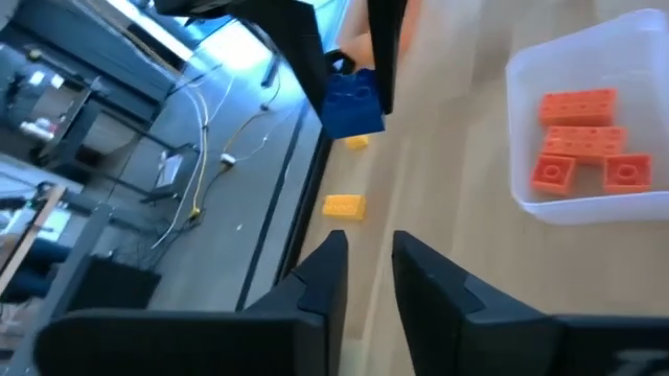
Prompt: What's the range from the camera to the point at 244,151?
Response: 2.71 metres

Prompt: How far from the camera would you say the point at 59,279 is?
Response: 2.25 metres

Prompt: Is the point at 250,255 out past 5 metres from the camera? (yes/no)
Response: no

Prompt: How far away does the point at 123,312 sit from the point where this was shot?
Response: 0.04 metres

